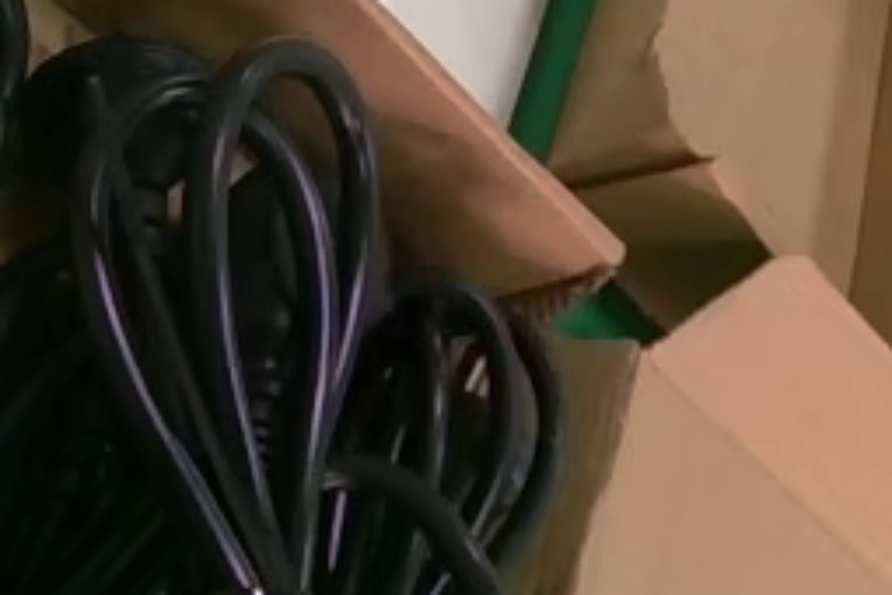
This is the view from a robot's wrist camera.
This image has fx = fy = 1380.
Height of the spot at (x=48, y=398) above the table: 22 millimeters
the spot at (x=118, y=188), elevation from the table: 65 millimeters
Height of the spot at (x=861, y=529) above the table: 56 millimeters
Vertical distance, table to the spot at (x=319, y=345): 68 millimeters
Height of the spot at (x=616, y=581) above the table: 49 millimeters
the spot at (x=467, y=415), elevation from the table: 51 millimeters
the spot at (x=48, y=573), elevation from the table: 28 millimeters
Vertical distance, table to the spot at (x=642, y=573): 49 millimeters
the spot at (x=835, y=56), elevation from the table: 0 millimeters
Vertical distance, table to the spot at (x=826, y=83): 0 millimeters
